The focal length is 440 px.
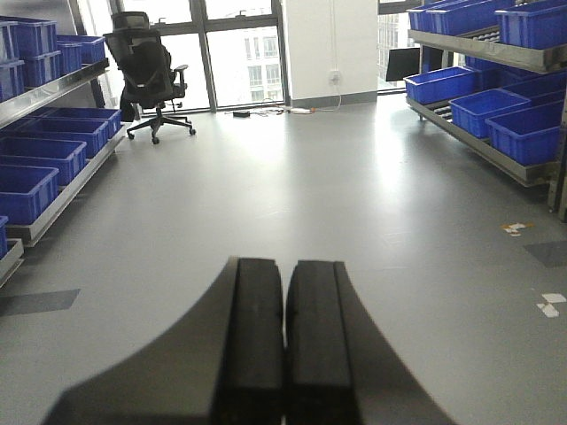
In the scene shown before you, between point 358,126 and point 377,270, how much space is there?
2.17 meters

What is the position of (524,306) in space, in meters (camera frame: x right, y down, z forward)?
(0.860, 0.394, 1.518)

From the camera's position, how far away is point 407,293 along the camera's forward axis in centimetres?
163.1

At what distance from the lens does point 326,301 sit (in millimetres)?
97

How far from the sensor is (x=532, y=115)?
2.32 m

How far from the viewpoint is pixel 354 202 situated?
7.830 feet

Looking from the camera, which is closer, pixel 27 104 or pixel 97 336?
pixel 97 336

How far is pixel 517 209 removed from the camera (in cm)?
216.0

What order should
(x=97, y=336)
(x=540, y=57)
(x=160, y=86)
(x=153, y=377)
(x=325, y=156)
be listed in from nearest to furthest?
(x=153, y=377)
(x=97, y=336)
(x=540, y=57)
(x=325, y=156)
(x=160, y=86)

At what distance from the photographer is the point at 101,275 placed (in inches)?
75.41

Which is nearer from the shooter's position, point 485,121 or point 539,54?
point 539,54

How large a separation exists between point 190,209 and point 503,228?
1.59 metres

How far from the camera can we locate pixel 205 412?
61mm

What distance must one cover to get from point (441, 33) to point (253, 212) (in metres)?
1.73

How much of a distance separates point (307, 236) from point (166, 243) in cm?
68.5

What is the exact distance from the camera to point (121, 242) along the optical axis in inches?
86.24

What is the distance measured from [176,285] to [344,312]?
179.4cm

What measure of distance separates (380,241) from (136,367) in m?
1.99

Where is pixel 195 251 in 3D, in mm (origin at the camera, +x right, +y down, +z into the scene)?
(-367, 278, 2036)

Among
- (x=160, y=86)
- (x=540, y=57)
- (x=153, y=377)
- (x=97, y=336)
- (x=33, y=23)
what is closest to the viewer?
(x=153, y=377)

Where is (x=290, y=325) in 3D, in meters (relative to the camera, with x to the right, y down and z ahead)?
(0.003, 0.028, 0.091)

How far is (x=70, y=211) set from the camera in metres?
2.59

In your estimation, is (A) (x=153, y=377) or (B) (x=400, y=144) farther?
(B) (x=400, y=144)
